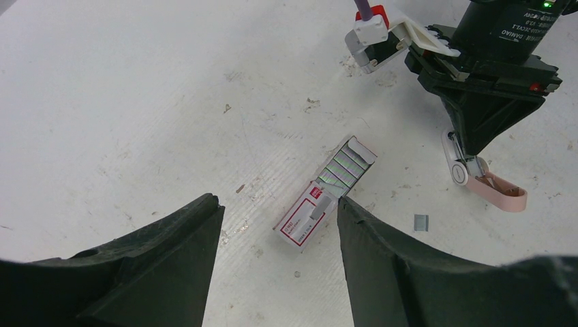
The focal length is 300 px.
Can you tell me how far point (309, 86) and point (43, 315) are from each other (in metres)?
0.320

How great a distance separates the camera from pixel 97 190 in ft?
1.061

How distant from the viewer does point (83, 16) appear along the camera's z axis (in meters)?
0.349

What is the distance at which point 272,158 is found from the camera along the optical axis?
32.8 centimetres

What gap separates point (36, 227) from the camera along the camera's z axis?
318mm

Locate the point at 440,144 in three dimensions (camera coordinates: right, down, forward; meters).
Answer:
(0.173, -0.026, 0.330)

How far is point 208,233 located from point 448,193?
289 mm

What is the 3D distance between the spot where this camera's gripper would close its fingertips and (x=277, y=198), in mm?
174

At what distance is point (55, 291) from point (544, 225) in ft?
1.385

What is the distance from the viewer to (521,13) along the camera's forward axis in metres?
0.196

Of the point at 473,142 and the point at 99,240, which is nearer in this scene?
the point at 473,142

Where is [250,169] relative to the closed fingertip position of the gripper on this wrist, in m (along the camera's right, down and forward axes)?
(-0.036, -0.014, 0.177)

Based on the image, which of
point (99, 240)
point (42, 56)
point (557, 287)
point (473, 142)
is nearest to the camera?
point (557, 287)

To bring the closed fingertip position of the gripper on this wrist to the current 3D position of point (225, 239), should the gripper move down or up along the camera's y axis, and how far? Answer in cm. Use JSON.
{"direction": "down", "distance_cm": 6.1}

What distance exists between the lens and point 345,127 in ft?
1.091

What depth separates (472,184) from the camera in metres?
0.297

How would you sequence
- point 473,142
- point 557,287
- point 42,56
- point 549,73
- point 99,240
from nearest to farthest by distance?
point 557,287 < point 549,73 < point 473,142 < point 99,240 < point 42,56

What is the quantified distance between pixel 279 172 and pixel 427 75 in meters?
0.172

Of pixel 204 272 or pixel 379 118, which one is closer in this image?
pixel 204 272

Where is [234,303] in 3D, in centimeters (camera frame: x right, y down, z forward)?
(-5.5, 14.4, 30.9)

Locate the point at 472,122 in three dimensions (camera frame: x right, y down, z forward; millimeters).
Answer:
(165, -39, 261)

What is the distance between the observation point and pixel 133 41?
345 millimetres

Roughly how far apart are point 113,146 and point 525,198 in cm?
41.5

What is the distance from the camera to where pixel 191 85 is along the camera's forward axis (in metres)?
0.338

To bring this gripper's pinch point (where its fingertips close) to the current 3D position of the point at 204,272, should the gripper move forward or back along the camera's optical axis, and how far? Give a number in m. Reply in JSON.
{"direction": "back", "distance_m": 0.027}

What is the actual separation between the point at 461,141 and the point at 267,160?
201 millimetres

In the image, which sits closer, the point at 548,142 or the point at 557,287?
the point at 557,287
